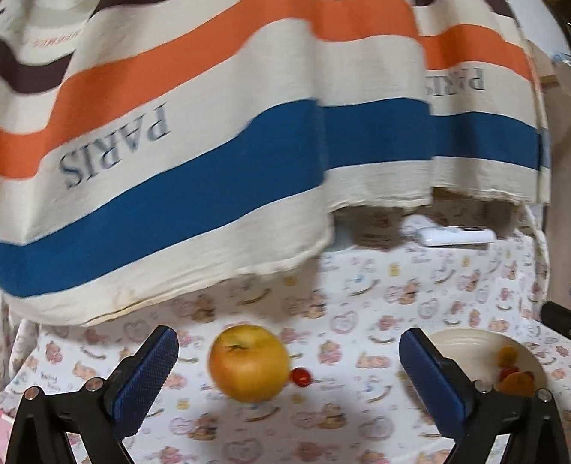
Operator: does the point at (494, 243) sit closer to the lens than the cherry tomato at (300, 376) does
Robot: No.
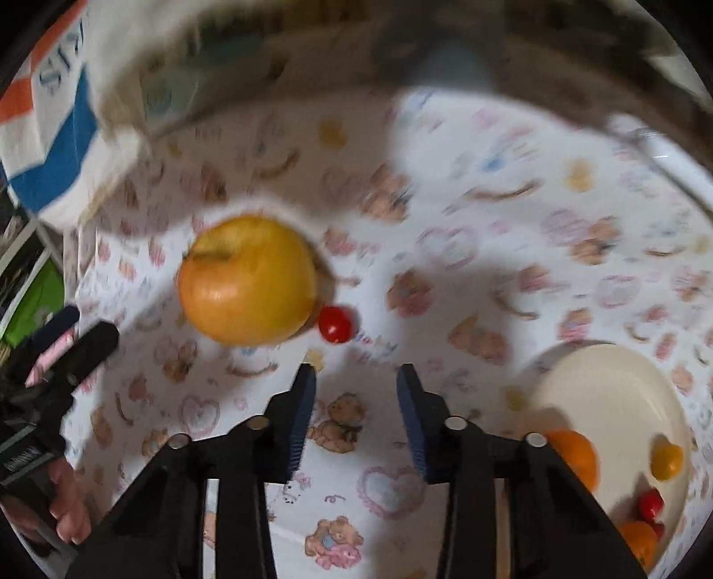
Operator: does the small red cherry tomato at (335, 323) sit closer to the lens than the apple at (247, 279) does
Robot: No.
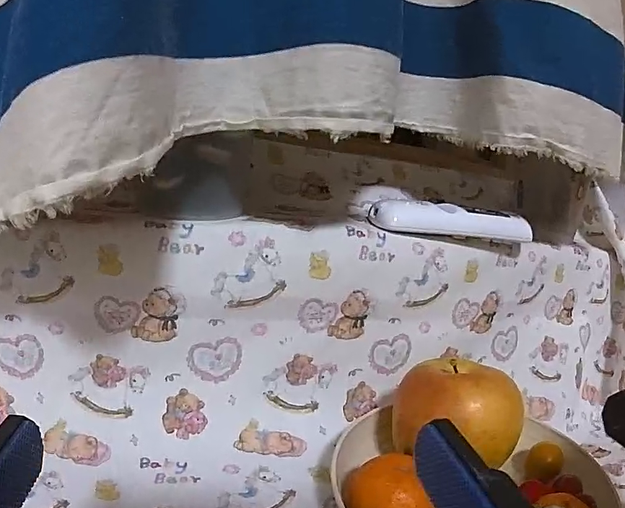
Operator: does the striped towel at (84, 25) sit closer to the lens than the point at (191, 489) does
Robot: Yes.
